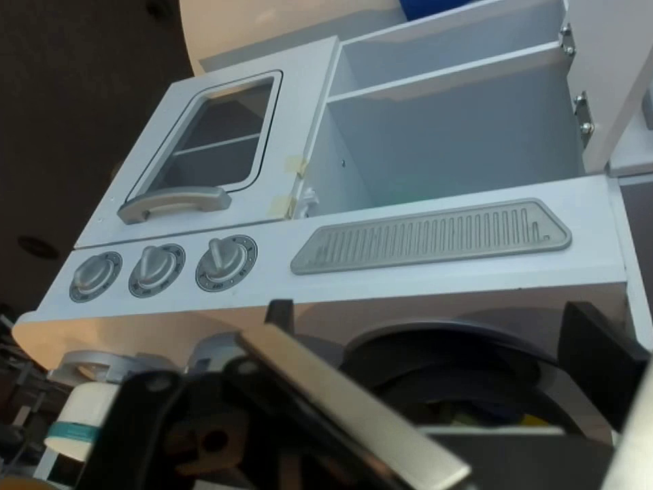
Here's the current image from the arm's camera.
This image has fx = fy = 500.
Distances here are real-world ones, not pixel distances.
The vector from the spot at pixel [640, 90] to the spot at pixel [176, 271] has a length of 0.36 metres.
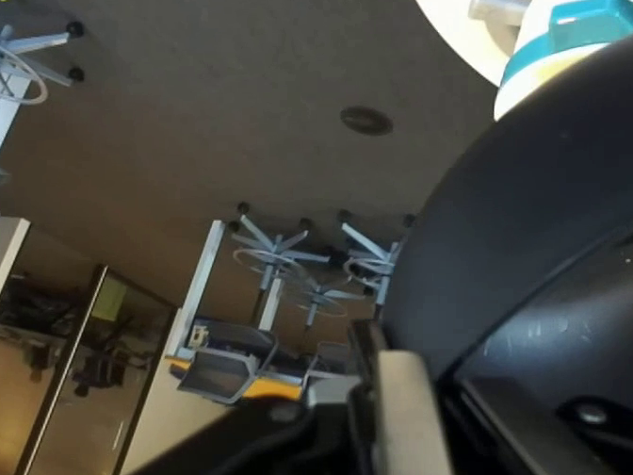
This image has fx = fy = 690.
The vector from the spot at pixel [462, 83] to the spot at pixel [456, 122] has a length of 0.26 metres.
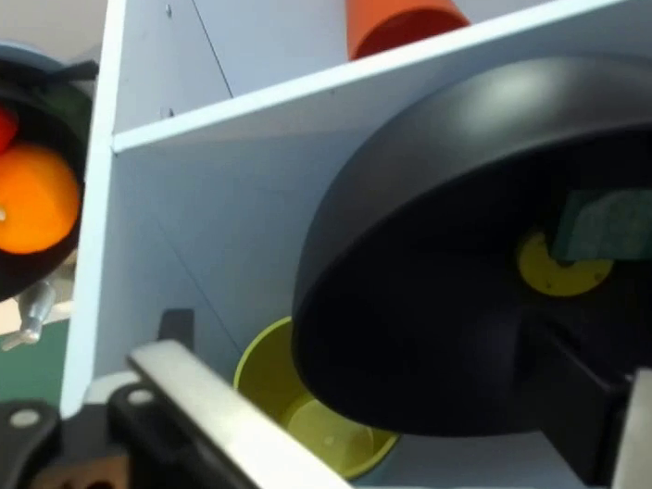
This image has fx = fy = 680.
The vector from the spot at pixel [412, 405] to the spot at pixel [13, 284] has a length of 0.30 metres.
